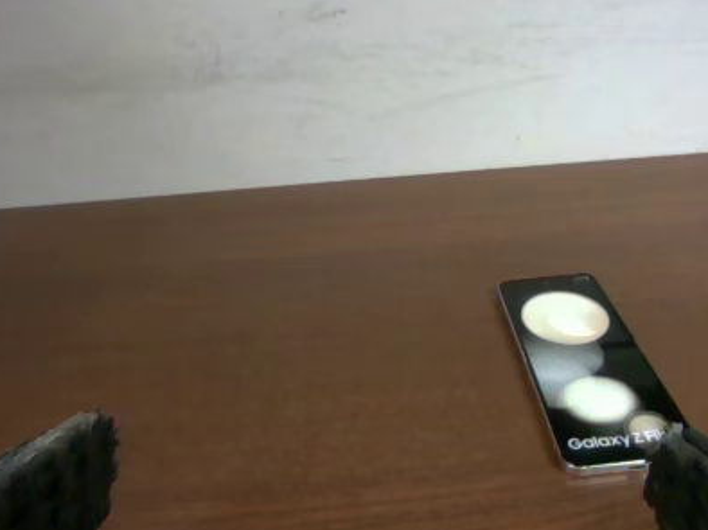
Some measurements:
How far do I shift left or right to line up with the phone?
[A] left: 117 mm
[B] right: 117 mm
B
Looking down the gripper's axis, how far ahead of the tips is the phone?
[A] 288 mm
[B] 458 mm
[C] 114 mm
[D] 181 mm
D
